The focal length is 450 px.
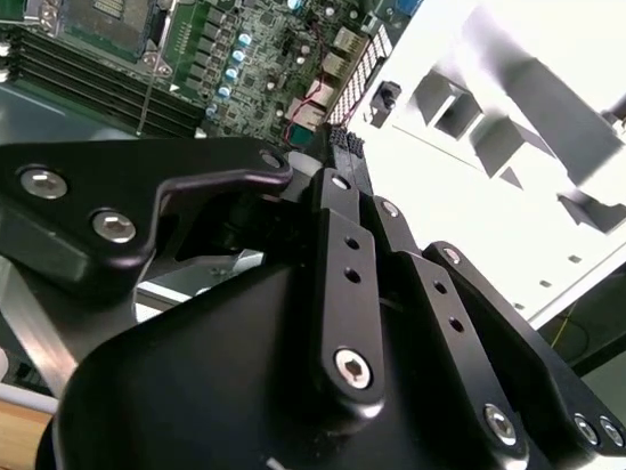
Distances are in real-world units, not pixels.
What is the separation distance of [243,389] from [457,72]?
13.01 inches

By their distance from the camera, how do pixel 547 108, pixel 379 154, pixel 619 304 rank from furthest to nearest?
1. pixel 619 304
2. pixel 379 154
3. pixel 547 108

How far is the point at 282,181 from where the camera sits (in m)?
0.116

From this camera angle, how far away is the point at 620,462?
0.092 m

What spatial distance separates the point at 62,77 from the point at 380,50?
9.39 inches

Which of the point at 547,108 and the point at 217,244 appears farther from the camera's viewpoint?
the point at 547,108

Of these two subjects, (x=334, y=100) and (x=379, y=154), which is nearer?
(x=334, y=100)

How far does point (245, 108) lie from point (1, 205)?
0.292 metres

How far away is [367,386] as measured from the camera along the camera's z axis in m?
0.069

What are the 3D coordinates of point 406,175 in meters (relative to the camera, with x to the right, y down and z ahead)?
(0.082, -0.053, 0.400)

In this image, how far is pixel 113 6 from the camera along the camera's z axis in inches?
11.76

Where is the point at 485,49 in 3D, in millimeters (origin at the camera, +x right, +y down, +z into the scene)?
(124, -134, 328)

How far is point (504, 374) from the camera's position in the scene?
0.109m

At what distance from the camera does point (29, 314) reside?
0.071 meters

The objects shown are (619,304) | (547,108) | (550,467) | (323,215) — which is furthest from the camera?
(619,304)

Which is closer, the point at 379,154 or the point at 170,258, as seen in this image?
the point at 170,258

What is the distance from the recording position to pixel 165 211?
0.092m

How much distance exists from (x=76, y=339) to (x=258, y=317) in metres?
0.029

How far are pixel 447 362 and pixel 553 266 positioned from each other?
0.441 meters

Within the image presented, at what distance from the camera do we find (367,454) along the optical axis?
0.068m

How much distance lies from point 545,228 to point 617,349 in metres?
1.694

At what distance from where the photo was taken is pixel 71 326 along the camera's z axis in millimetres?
68

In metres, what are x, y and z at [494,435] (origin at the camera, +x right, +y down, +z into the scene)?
(0.029, 0.032, 0.072)
